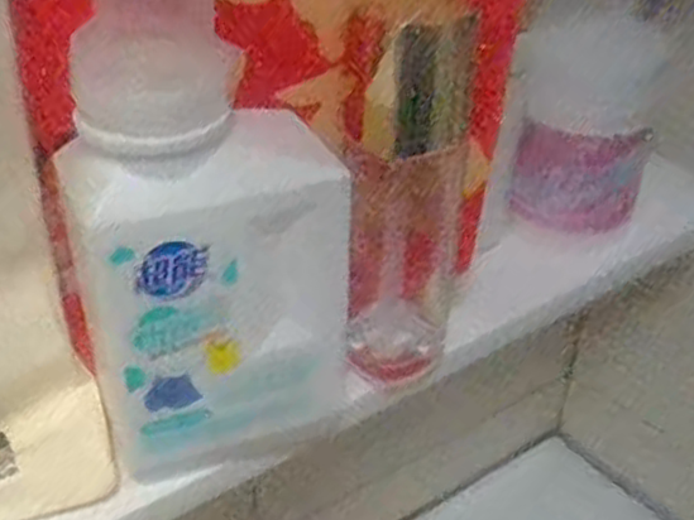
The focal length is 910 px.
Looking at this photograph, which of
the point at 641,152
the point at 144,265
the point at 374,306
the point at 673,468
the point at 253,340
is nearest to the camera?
the point at 144,265

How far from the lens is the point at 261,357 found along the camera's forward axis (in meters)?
0.32

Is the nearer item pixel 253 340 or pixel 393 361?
pixel 253 340

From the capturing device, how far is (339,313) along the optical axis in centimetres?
32.7

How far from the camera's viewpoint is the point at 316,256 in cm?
30.7

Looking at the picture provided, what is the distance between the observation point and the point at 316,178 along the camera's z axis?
0.949 ft

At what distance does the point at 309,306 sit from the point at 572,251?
0.21 m

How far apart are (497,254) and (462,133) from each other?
150 mm

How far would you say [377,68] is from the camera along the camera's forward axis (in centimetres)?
31.9

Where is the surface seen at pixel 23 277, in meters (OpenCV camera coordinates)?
(-0.115, 0.006, 0.316)

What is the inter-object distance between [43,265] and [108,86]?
86mm

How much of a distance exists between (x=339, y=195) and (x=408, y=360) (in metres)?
0.12

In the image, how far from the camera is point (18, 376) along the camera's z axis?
331mm

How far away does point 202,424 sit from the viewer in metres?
0.32

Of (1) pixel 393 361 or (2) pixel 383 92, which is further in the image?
(1) pixel 393 361

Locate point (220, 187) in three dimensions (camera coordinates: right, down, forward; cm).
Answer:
(-3.8, -2.2, 27.5)

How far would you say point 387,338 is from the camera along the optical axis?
1.290 feet

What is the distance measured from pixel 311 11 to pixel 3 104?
11.5 centimetres

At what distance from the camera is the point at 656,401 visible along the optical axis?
0.65 meters

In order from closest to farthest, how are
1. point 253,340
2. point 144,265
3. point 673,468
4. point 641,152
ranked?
point 144,265
point 253,340
point 641,152
point 673,468

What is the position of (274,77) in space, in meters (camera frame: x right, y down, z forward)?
(-0.027, -0.067, 0.337)

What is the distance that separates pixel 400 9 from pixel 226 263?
0.380ft
